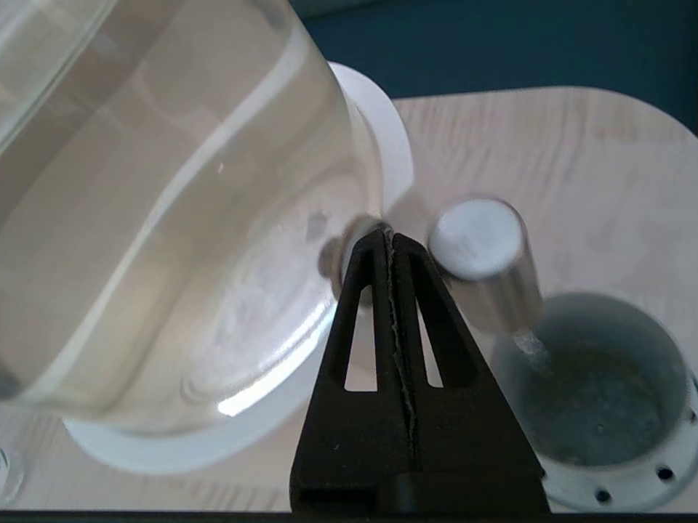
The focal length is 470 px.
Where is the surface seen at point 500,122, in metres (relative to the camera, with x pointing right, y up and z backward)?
(0.151, 0.139, -0.474)

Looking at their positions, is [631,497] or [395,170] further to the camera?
[631,497]

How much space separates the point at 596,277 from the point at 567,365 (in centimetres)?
14.3

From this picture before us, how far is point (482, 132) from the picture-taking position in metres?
0.479

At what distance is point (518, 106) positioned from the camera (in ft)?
1.547

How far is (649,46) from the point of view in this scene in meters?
0.798

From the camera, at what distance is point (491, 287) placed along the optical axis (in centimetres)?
11.9

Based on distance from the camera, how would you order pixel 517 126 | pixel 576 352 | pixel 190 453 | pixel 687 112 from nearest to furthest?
pixel 190 453 → pixel 576 352 → pixel 517 126 → pixel 687 112

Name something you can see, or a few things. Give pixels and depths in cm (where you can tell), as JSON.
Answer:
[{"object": "tap", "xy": [483, 253], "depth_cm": 11.7}, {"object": "clear tank", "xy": [95, 181]}, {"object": "cup", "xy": [603, 377]}]

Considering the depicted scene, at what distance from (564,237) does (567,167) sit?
0.069 metres

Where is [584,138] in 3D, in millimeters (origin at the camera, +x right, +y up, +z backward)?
(208, 109, -421)

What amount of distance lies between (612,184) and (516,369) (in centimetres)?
23.0

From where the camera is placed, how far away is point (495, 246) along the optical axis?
0.116 meters

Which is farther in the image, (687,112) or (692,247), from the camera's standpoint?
(687,112)

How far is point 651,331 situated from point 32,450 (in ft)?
2.240

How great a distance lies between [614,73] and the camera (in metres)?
0.808

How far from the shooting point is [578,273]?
369mm

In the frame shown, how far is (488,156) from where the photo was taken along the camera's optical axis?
0.462 metres
